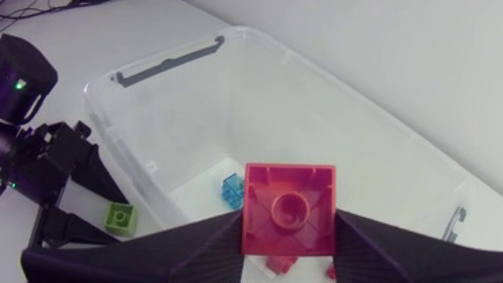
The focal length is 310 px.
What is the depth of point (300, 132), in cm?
31.3
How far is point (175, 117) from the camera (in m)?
0.303
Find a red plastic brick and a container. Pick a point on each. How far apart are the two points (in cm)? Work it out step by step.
Red plastic brick: pixel (288, 207), depth ≈ 10.1 cm
Container: pixel (226, 103), depth ≈ 35.5 cm
Difference across the image ≈ 9.9 cm
Depth difference = 35.5 - 10.1 = 25.4 cm
Distance = √(difference across the image² + depth difference²) = √(9.9² + 25.4²) = 27.3 cm
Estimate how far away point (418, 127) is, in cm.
54.4
